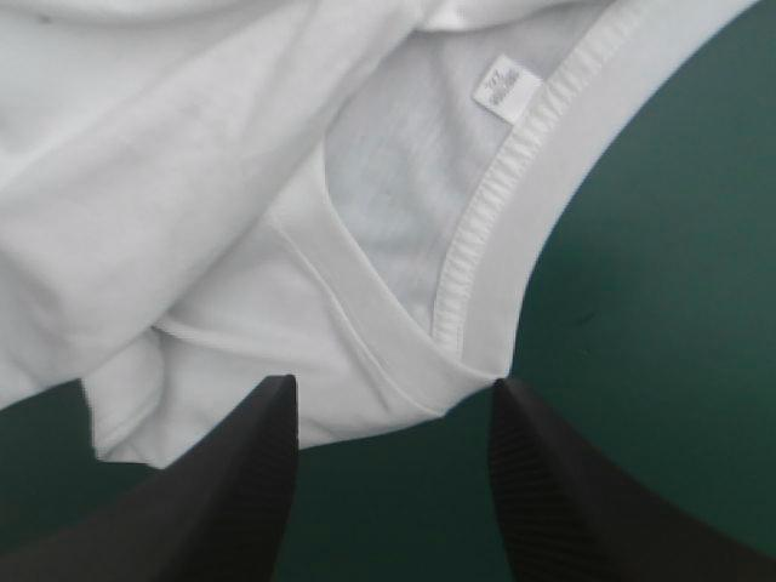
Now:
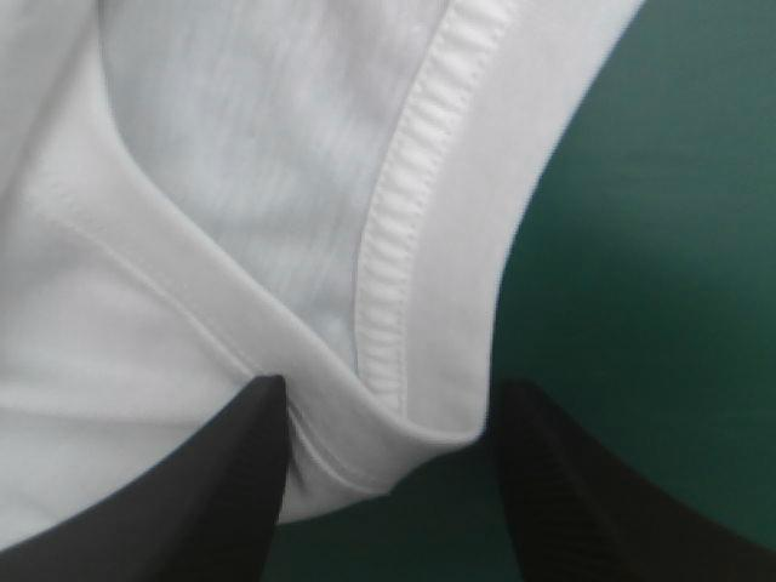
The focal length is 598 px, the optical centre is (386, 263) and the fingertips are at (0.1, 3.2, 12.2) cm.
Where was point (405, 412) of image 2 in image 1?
[460, 365]
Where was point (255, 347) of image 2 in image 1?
[367, 318]
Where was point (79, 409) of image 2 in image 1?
[249, 352]
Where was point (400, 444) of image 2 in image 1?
[455, 384]
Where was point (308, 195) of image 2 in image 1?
[417, 229]
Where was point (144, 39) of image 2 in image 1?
[339, 137]
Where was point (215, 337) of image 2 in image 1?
[343, 310]
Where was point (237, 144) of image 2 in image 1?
[379, 198]
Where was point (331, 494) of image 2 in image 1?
[408, 414]
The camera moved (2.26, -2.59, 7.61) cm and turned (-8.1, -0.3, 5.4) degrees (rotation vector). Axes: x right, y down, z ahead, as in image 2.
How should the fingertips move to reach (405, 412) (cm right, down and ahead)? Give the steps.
In image 1: (460, 365)
Lens distortion: small
With the camera's turn undone = (460, 365) rotated by (8.1, 0.3, -5.4) degrees = (467, 272)
Shift in y = 272 - 412 = -140 px
Pixels from centre = 272 - 263 = 9 px
Depth = (focal length * move down - pixels from centre * move ahead) / shift = (598 * (-2.59) - 9 * 7.61) / (-140) = (-1548.82 - 68.49) / (-140) = -1617.31 / (-140) = 11.6 cm
Right of the camera = (x - centre x) * depth / focal length = (405 - 386) * 11.6 / 598 = 0.4 cm
Down from the camera = (y - centre y) * depth / focal length = (412 - 263) * 11.6 / 598 = 2.9 cm
From the fingertips = (right, down, depth) - fingertips = (0.4, 2.9, 11.6) - (0.1, 3.2, 12.2) = (0.3, -0.3, -0.6) cm
Is that point where the fingertips would close? yes
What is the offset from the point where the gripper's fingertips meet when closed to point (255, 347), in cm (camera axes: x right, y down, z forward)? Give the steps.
In image 1: (367, 318)
Lens distortion: small
With the camera's turn undone = (367, 318) rotated by (8.1, 0.3, -5.4) degrees = (371, 235)
Shift in x = 371 - 255 = 116 px
Pixels from centre = 371 - 386 = -15 px
Depth = (focal length * move right - pixels from centre * move ahead) / shift = (598 * 2.26 - (-15) * 7.61) / 116 = (1351.48 - (-114.15)) / 116 = 1465.63 / 116 = 12.6 cm
Right of the camera = (x - centre x) * depth / focal length = (255 - 386) * 12.6 / 598 = -2.8 cm
Down from the camera = (y - centre y) * depth / focal length = (347 - 263) * 12.6 / 598 = 1.8 cm
From the fingertips = (right, down, depth) - fingertips = (-2.8, 1.8, 12.6) - (0.1, 3.2, 12.2) = (-2.9, -1.4, 0.4) cm
Is that point where the fingertips would close? maybe
